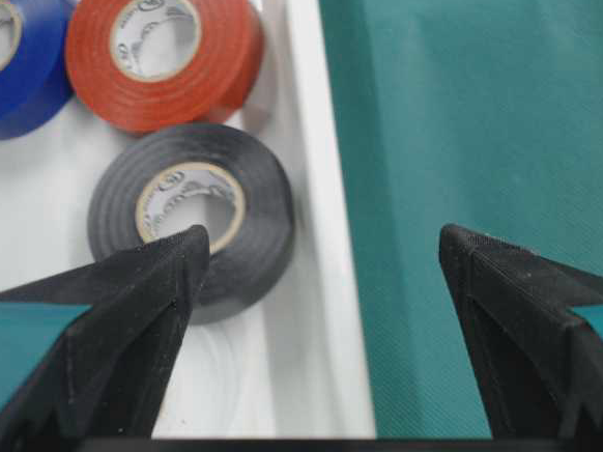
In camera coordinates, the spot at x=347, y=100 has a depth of 251 mm.
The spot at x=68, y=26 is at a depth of 261 mm.
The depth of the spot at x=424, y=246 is 237 mm.
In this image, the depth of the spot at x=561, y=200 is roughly 231 mm.
